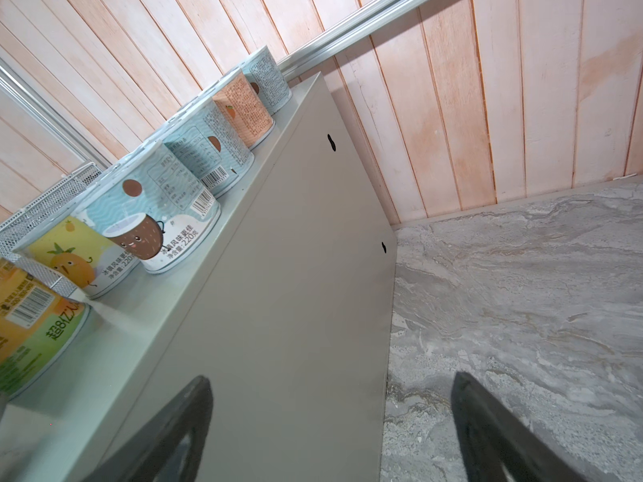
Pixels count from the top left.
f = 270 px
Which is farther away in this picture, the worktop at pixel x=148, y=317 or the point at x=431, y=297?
The point at x=431, y=297.
